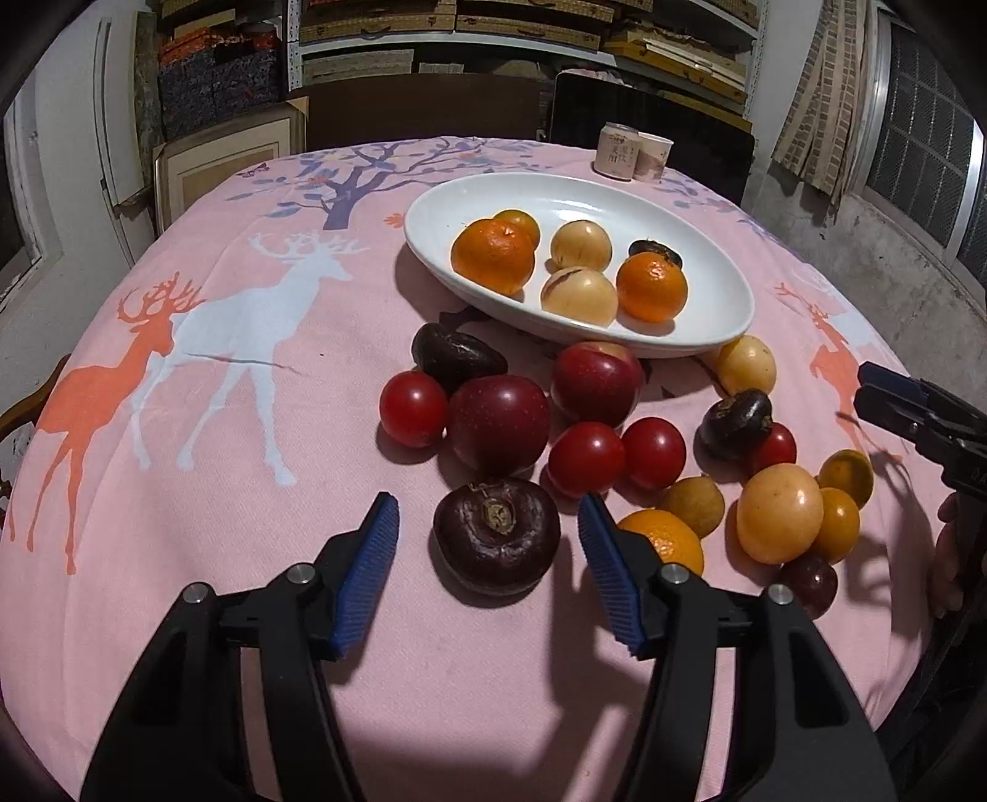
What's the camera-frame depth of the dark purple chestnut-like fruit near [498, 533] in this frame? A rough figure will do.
11 cm
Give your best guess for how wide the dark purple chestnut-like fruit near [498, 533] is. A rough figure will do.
4 cm
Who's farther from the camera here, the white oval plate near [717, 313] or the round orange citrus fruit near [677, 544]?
the white oval plate
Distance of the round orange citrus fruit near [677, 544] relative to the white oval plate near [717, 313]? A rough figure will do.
20 cm
